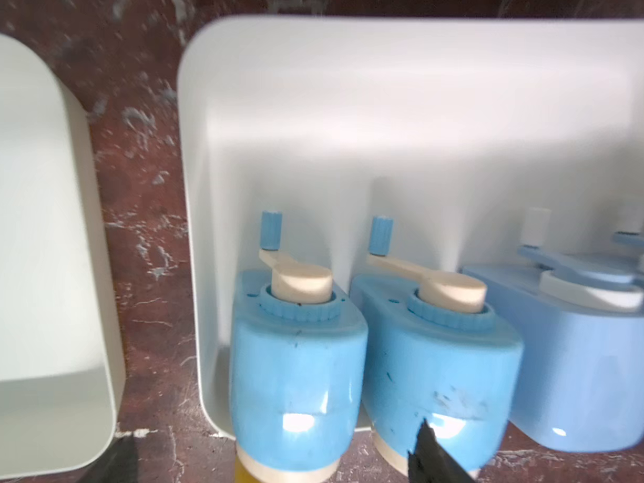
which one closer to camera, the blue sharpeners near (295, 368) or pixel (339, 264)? blue sharpeners near (295, 368)
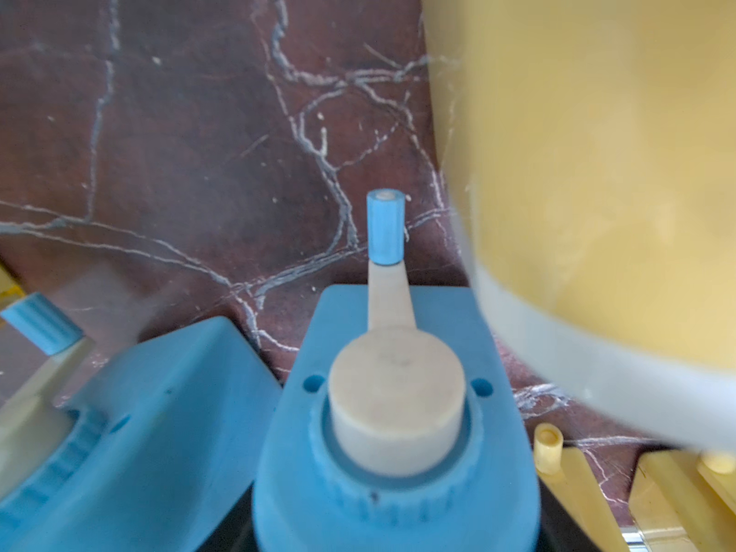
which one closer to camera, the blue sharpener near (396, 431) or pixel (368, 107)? blue sharpener near (396, 431)
